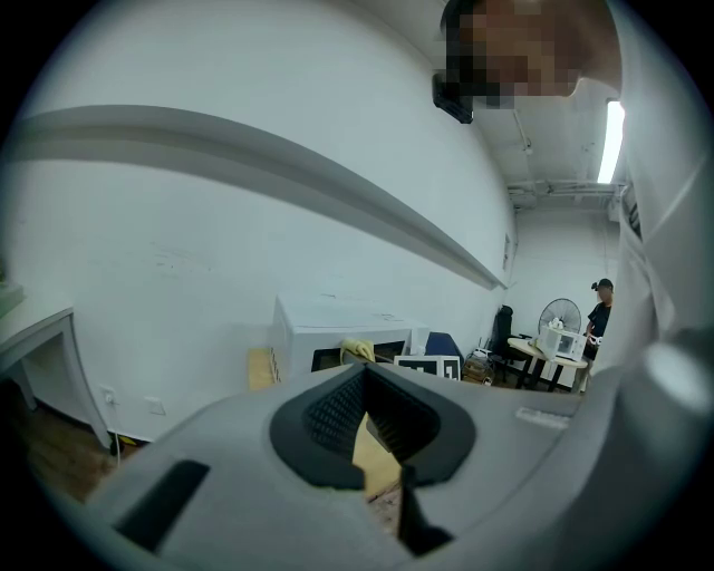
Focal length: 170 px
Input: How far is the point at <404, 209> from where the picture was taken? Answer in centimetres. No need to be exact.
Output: Around 80 centimetres
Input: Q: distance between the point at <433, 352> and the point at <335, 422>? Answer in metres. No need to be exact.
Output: Around 1.15 metres
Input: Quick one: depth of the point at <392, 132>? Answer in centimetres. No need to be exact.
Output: Around 64 centimetres
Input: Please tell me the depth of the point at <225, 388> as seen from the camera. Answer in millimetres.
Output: Around 536 millimetres
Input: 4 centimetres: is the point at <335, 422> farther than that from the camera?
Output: Yes
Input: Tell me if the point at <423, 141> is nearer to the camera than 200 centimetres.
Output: Yes
